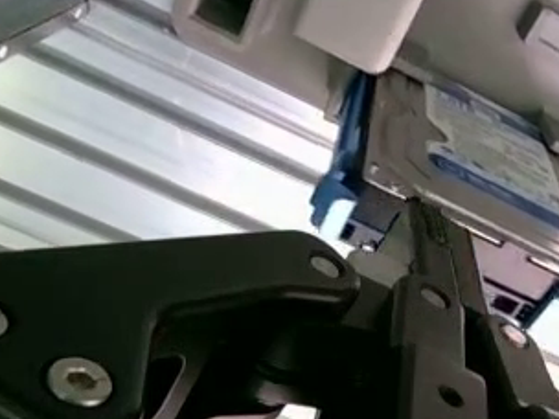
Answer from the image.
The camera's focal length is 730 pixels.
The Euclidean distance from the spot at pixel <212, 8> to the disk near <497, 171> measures 5.4 inches.
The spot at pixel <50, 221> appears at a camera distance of 16.2 inches.
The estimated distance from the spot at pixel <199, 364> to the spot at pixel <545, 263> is 5.6 inches.
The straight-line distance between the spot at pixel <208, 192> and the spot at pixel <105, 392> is 12.4 inches.
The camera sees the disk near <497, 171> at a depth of 10.0 inches.
